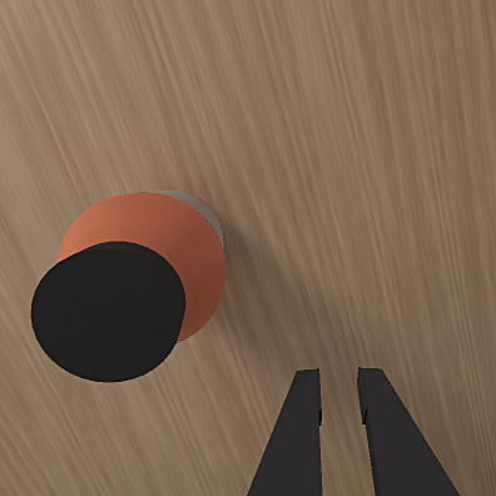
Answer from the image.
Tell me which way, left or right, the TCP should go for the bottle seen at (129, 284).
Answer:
left
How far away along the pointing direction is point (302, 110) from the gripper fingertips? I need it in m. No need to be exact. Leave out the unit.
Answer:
0.15
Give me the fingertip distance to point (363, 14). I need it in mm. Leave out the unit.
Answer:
198
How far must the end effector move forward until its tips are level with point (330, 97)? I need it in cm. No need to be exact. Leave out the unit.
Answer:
16
